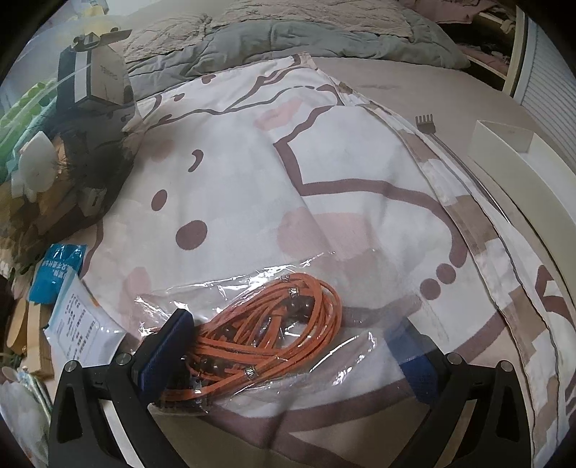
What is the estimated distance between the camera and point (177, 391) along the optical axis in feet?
0.237

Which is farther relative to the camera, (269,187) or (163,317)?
(269,187)

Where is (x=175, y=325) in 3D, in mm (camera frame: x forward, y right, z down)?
(80, -47, 34)

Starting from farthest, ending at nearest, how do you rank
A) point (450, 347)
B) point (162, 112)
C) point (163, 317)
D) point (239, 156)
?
point (162, 112) > point (239, 156) > point (163, 317) > point (450, 347)

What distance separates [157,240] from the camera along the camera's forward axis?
12.4 cm

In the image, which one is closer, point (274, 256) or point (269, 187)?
point (274, 256)

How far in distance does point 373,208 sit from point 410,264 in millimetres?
38

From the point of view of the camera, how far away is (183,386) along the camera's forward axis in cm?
7.6

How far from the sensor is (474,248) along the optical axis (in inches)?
3.52

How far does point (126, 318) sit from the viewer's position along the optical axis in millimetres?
96

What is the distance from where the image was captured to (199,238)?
121 mm

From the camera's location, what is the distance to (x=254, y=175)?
0.478 ft

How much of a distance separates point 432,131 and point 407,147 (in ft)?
0.378

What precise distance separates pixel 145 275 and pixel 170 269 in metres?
0.018

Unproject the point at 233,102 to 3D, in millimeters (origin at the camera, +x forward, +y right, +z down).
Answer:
(226, -67, -176)

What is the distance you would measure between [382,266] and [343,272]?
20 mm

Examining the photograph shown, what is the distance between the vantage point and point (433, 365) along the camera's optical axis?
0.182ft

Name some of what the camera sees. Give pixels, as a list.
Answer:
- white tray (522, 169)
- blue packet (57, 266)
- white leaflet (81, 324)
